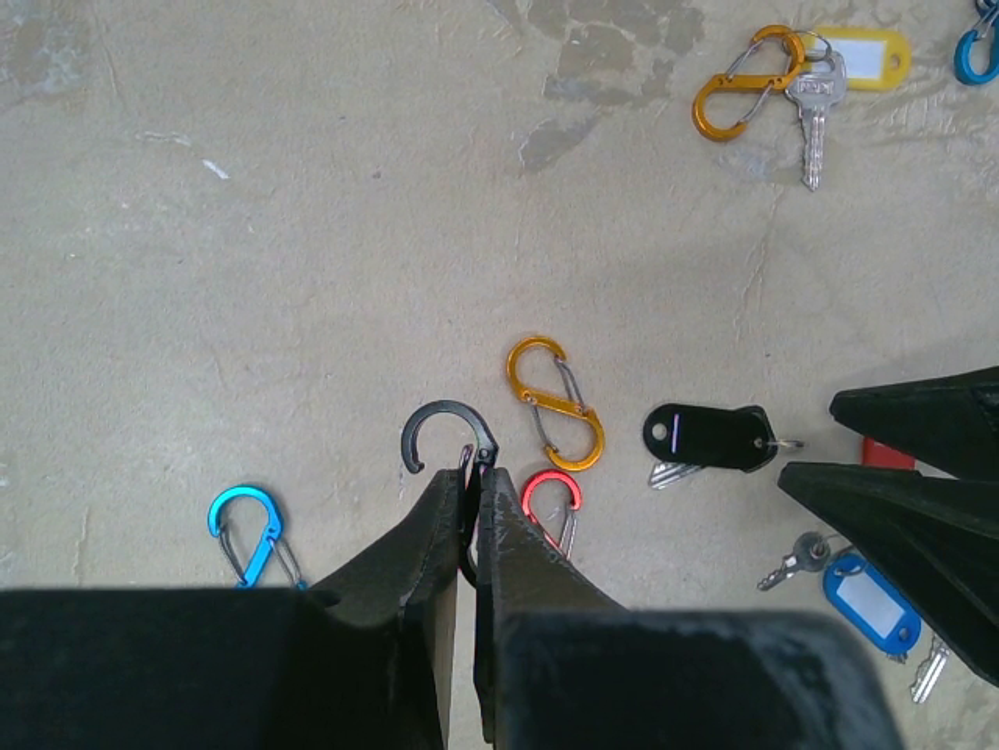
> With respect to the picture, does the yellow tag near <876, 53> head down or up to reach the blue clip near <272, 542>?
Down
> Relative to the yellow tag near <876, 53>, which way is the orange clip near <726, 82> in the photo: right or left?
Left
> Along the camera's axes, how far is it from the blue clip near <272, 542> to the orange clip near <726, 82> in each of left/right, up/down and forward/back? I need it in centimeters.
16 cm to the right, then 17 cm up, then 3 cm forward
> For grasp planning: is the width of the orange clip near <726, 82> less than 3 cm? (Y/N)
Y
